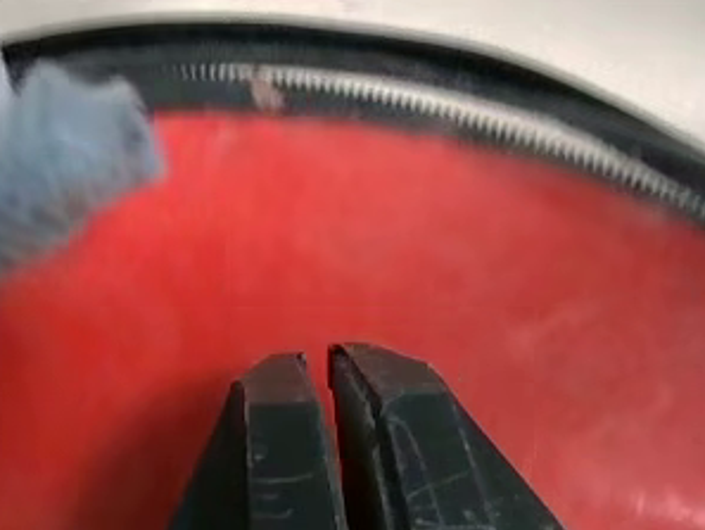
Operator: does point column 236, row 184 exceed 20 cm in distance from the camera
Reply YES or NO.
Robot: NO
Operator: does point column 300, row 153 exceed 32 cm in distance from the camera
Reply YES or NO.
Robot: NO
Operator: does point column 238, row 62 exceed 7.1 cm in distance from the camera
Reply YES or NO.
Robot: YES
